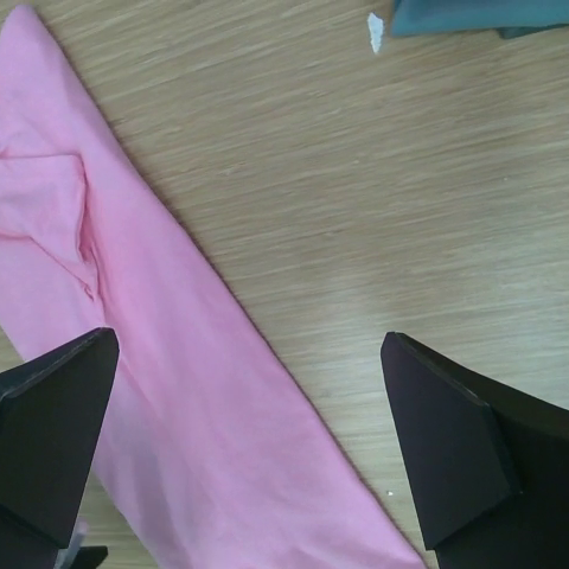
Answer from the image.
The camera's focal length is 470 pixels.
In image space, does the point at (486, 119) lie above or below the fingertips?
above
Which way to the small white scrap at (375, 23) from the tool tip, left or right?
right
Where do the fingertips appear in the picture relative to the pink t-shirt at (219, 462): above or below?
above
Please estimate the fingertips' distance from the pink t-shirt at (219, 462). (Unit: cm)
approximately 28.9 centimeters
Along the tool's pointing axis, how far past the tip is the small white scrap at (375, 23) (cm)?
approximately 28.2 centimeters
